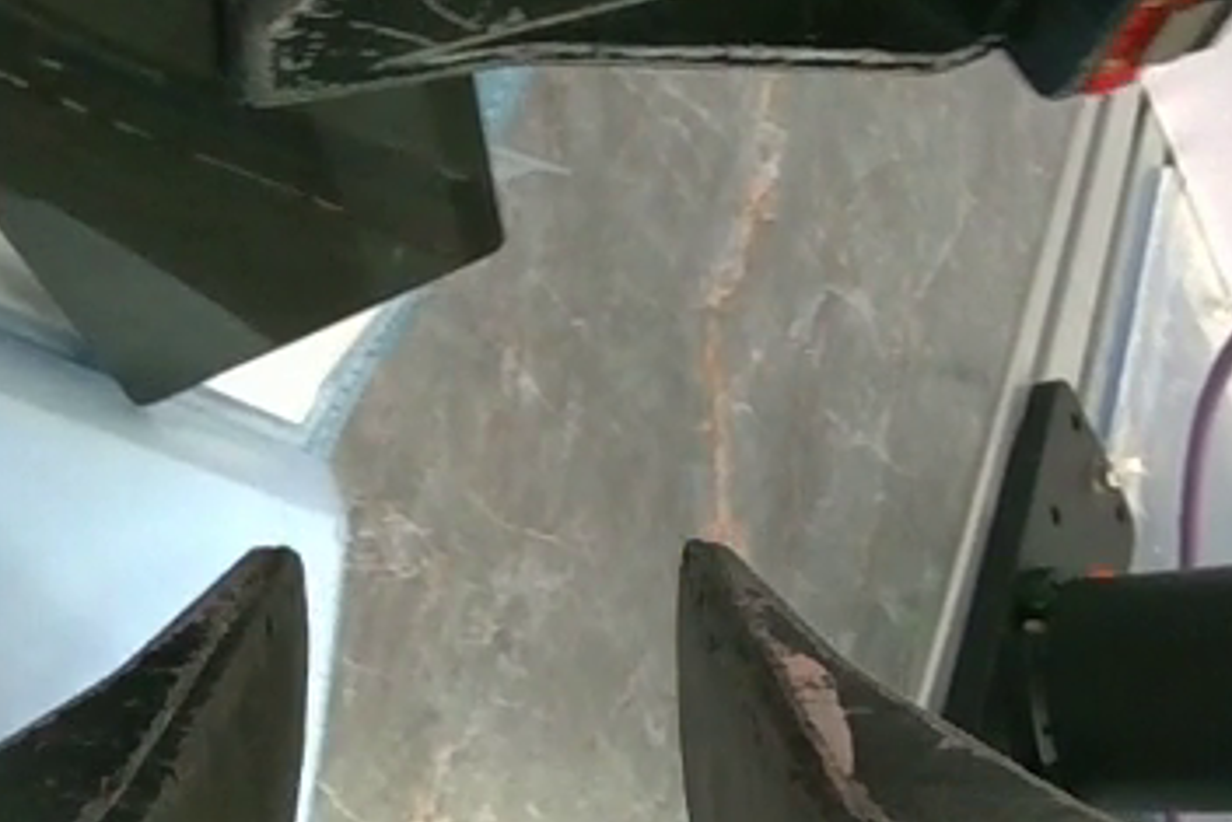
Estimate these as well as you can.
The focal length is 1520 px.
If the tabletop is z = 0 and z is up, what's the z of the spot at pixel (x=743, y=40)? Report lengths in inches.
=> 3.8 inches
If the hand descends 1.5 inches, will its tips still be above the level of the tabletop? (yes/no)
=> yes
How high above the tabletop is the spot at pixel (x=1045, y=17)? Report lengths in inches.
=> 4.7 inches
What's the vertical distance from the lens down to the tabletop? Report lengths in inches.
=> 6.7 inches
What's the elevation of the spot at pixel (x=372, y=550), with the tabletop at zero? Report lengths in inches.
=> 0.0 inches
